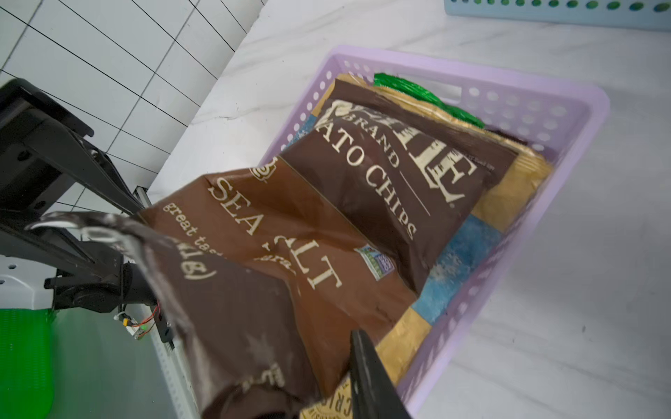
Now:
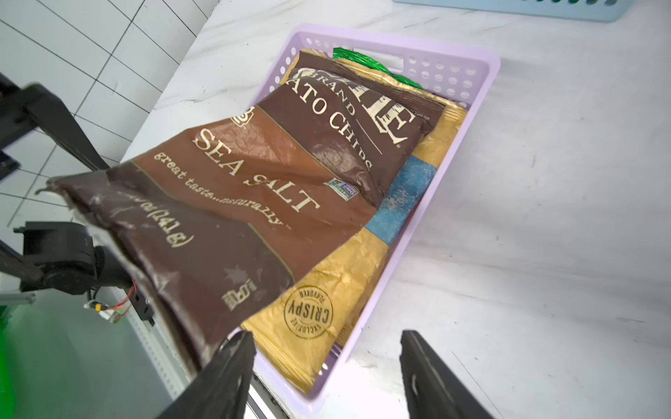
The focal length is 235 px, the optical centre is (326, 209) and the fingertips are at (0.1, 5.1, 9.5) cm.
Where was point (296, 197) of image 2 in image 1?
[316, 267]
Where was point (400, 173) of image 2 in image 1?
[452, 239]
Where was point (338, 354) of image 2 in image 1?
out of view
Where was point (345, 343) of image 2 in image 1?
out of view
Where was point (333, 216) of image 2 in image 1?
[356, 302]
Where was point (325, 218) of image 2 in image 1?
[344, 304]
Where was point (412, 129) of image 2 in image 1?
[471, 183]
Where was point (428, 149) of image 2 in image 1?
[491, 207]
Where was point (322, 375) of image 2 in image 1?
out of view
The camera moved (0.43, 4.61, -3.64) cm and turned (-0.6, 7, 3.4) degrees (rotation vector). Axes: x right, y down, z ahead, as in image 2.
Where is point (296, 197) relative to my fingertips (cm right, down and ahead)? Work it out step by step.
Same point in image 1: (316, 267)
Lens distortion: small
Without the rotation = (316, 267) rotated by (0.6, -7, -3.4) degrees = (290, 266)
Parallax in y = 266 - 197 = 69 px
Pixels from centre = 266 - 209 = 57 px
Depth = (focal length · move down - pixels from centre · move ahead) / parallax = (235 · 4.61 - 57 · (-3.64)) / 69 = (1083.35 - (-207.48)) / 69 = 1290.83 / 69 = 18.7 cm
Right of the camera = (x - centre x) · depth / focal length = (296 - 326) · 18.7 / 235 = -2.4 cm
Down from the camera = (y - centre y) · depth / focal length = (197 - 209) · 18.7 / 235 = -1.0 cm
Offset = (right, down, depth) - fingertips = (-2.4, -1.0, 18.7) - (0.1, 5.1, 9.5) = (-2.5, -6.1, 9.2) cm
Between the fingers? no
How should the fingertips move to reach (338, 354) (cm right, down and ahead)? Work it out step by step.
Same point in image 1: out of view, so can't triangulate
Depth by eye ≈ 20.8 cm
Right of the camera ≈ 1.1 cm
Down from the camera ≈ 12.0 cm
Offset = (right, down, depth) - fingertips = (1.1, 12.0, 20.8) - (0.1, 5.1, 9.5) = (1.0, 6.9, 11.3) cm
Between the fingers? no
